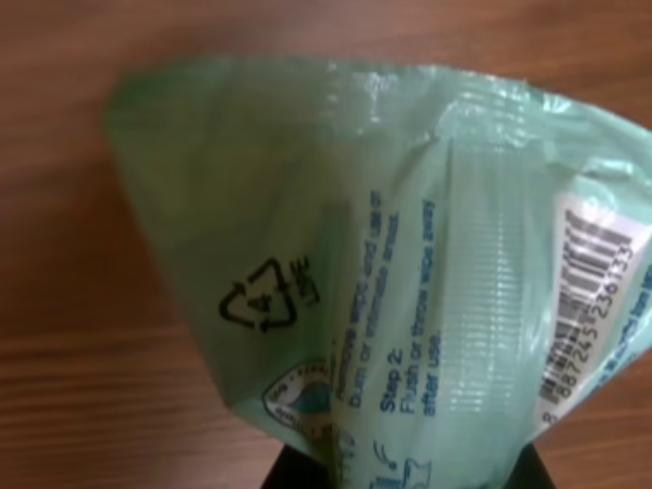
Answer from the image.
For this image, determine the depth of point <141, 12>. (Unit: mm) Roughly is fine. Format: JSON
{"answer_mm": 194}
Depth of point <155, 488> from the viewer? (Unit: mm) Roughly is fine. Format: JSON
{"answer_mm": 229}
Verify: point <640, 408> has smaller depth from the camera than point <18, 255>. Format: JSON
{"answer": false}
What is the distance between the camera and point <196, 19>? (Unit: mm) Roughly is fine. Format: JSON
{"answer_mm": 196}
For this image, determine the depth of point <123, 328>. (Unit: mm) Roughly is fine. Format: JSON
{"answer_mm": 214}
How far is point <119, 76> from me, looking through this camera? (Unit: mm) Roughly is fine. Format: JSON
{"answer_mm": 197}
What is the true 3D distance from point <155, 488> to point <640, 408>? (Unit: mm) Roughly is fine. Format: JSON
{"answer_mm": 221}
